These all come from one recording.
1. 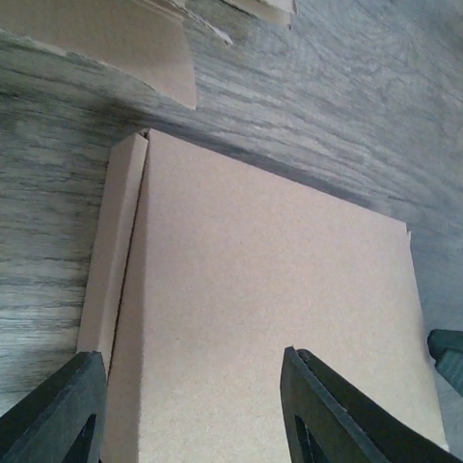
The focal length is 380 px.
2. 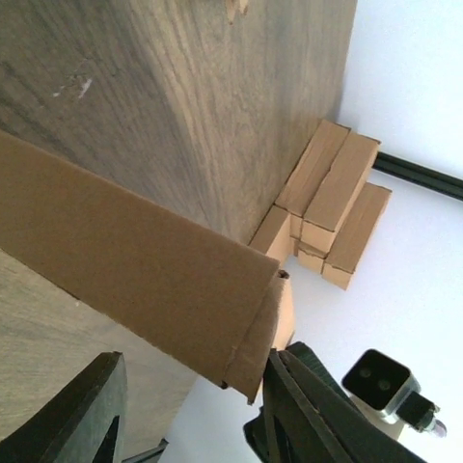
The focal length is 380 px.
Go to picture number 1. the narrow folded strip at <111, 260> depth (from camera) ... 6 inches
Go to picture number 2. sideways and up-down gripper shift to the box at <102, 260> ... Left 1 inch, then up 1 inch
